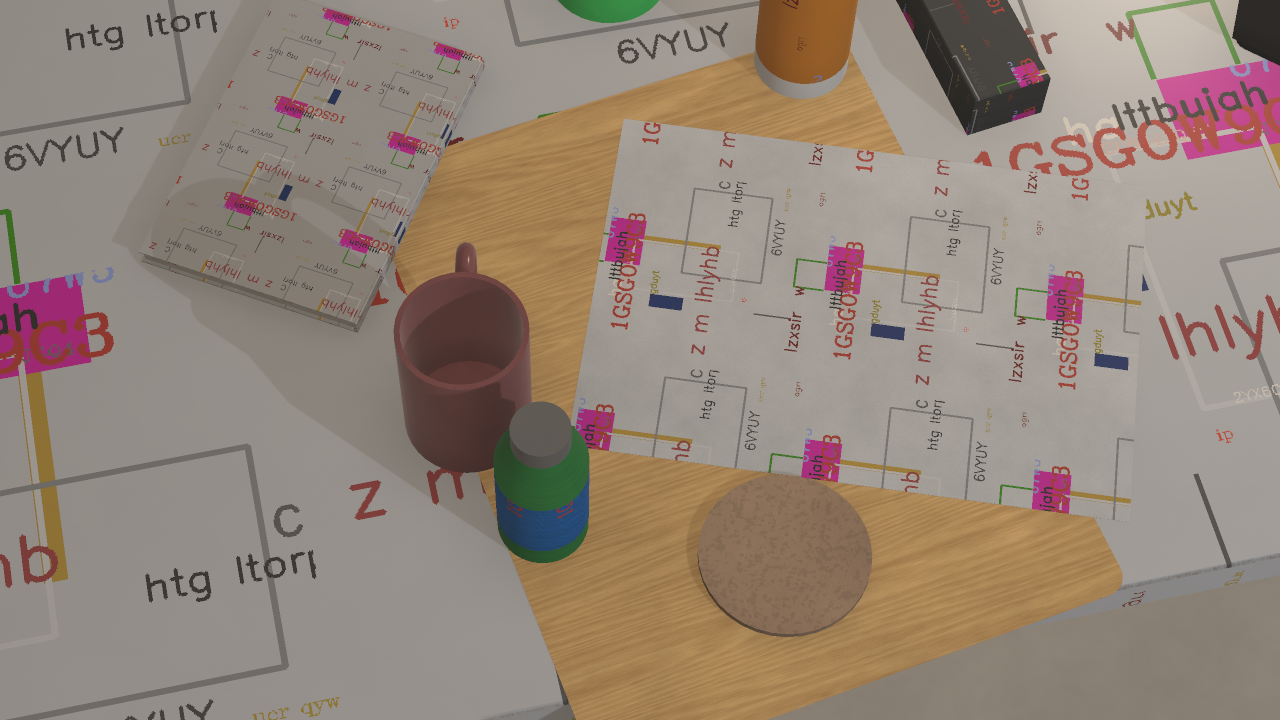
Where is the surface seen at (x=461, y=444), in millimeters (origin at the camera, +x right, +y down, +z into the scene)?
(-91, 43, 1292)

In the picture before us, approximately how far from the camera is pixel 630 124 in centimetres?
142.9

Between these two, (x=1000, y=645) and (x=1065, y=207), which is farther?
(x=1000, y=645)

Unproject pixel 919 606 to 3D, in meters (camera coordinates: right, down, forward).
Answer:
(0.143, 0.126, 1.289)

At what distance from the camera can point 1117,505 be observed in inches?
51.94

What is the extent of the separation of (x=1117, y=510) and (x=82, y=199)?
1.930ft

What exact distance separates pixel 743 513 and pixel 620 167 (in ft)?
0.738

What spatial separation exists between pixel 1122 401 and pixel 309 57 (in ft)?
1.620

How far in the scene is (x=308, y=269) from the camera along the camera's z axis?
4.484 feet

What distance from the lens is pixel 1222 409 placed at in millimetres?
1349

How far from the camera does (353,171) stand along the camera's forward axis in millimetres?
1398

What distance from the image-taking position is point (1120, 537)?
4.302ft

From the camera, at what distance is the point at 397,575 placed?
50.86 inches

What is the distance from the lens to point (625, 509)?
51.67 inches

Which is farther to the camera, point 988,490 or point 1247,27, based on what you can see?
point 1247,27

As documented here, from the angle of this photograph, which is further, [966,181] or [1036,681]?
[1036,681]

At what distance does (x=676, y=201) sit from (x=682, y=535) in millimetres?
204
